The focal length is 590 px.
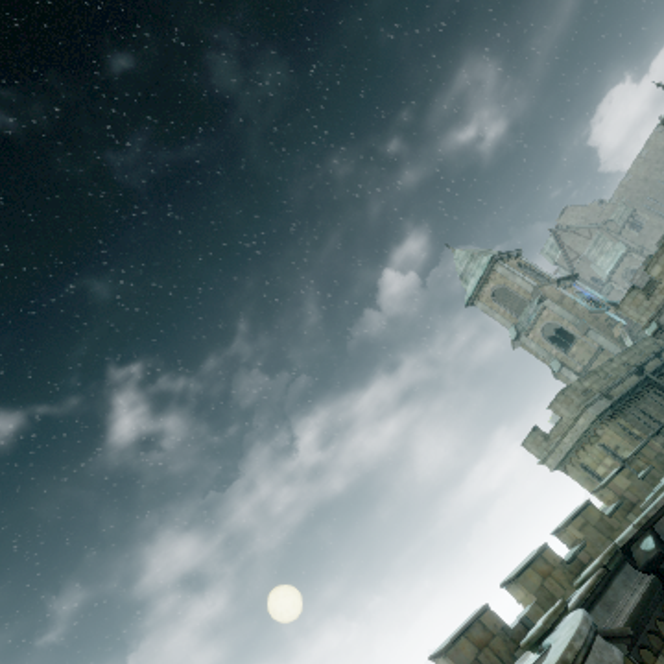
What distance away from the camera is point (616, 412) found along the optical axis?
30.6 meters

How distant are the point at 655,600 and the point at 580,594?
2.18m

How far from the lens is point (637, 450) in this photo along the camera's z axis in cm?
2574

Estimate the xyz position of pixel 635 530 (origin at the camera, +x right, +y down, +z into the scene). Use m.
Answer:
(7.22, 4.79, 14.12)

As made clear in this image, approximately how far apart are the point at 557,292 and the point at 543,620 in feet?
150

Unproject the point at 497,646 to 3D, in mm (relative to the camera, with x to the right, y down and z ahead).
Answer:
(4374, 8389, 15319)

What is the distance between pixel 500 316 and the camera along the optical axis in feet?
189

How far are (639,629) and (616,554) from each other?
75.5 inches

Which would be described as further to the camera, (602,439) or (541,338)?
(541,338)

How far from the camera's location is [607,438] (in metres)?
29.2

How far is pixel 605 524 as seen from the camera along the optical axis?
21.0m

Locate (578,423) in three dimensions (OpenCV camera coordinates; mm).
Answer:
(12260, 4704, 29782)

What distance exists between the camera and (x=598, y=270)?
261ft

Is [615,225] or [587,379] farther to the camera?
[615,225]

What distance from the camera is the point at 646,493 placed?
2344cm

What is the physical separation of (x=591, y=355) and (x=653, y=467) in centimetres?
2828

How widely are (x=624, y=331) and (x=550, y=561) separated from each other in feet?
116

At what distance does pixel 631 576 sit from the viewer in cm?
1389

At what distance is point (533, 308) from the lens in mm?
54695

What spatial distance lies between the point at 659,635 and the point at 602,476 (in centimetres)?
1815

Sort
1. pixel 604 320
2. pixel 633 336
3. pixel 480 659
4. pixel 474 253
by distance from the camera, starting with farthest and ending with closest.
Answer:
pixel 474 253 > pixel 604 320 > pixel 633 336 > pixel 480 659

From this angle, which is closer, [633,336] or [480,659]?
[480,659]

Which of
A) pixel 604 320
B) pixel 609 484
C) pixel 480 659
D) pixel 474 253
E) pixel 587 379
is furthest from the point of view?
pixel 474 253
